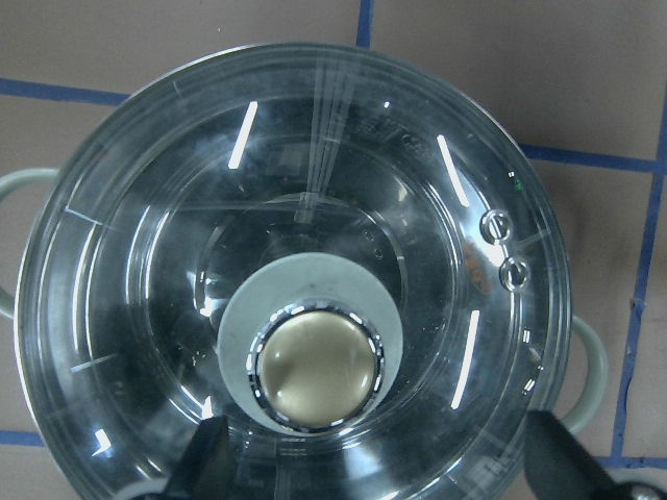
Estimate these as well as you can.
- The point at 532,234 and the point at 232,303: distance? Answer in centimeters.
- Around 13.9 cm.
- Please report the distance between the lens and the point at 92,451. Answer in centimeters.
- I'd estimate 21.2 cm.
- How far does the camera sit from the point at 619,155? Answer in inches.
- About 14.3 in.
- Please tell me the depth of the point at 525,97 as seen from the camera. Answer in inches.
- 13.9 in.
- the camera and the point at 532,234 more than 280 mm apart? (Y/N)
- N
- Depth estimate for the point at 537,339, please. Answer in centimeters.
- Estimated at 23.1 cm.
